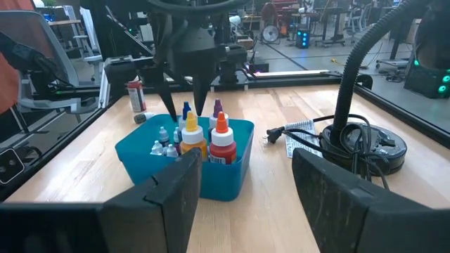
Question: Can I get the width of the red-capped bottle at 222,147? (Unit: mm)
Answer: 25 millimeters

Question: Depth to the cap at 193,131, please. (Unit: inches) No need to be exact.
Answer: 11 inches

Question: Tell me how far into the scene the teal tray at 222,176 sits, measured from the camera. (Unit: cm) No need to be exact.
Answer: 28 centimeters

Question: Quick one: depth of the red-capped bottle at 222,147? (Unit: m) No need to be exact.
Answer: 0.27 meters

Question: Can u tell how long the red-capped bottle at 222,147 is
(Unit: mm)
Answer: 61 millimeters

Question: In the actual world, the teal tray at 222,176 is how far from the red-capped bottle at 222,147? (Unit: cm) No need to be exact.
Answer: 4 centimeters

